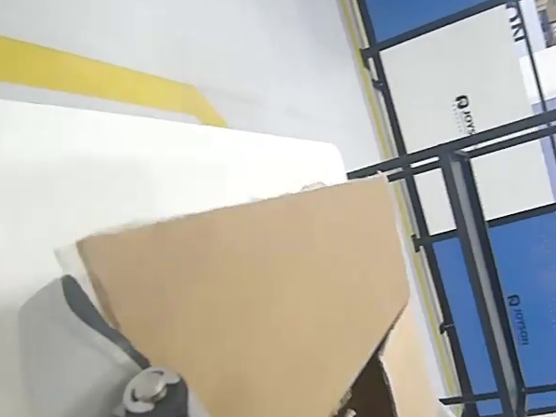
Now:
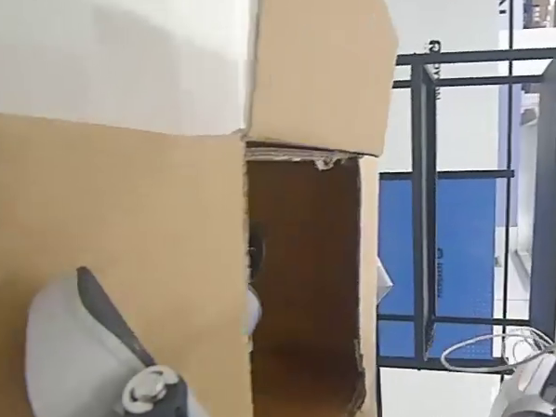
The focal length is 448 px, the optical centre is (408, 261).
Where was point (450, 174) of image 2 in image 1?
[502, 219]
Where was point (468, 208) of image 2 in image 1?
[530, 246]
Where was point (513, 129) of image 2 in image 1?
out of view
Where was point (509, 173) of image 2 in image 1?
out of view
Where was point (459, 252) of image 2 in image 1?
[537, 289]
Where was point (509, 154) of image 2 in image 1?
out of view
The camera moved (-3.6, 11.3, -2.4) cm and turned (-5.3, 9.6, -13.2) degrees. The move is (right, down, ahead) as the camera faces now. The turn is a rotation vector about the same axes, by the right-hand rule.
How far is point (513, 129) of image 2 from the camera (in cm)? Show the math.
Match in image 1: out of view, so can't triangulate
Depth by eye ≈ 304.9 cm
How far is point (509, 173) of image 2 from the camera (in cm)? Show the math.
Match in image 1: out of view, so can't triangulate
Depth by eye ≈ 310.9 cm
